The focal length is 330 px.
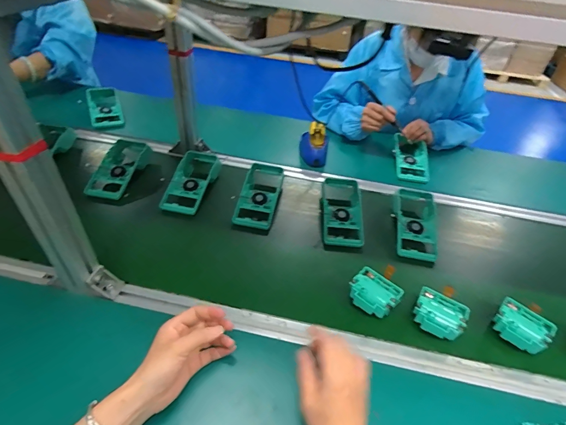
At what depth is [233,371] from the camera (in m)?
0.463

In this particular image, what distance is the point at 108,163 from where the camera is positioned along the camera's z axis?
0.777 metres

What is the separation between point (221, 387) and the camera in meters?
0.446

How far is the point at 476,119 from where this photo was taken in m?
1.057

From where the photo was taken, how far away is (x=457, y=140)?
102.8cm

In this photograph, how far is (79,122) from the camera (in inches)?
35.29

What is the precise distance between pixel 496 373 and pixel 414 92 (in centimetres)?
81.2

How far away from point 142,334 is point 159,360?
0.541 feet

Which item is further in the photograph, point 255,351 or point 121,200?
point 121,200

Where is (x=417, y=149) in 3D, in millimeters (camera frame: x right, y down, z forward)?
(397, -187, 986)

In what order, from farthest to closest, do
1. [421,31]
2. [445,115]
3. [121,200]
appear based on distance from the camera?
[445,115] → [421,31] → [121,200]

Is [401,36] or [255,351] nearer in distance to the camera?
[255,351]

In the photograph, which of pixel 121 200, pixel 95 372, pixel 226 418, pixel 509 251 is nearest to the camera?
pixel 226 418

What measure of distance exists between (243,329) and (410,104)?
87.4cm

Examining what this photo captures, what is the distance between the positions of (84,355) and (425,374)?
0.519 metres

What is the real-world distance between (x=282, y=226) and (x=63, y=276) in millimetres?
473

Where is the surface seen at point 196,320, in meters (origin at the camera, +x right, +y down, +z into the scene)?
(-0.120, 0.150, 0.463)

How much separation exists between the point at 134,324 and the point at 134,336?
0.057ft

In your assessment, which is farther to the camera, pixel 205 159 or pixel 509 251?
pixel 509 251

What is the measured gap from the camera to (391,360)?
19.71 inches

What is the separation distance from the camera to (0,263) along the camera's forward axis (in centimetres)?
55.6

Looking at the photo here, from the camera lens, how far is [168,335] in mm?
420

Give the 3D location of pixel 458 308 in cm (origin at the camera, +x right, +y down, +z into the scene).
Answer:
(28.7, 15.6, 54.3)
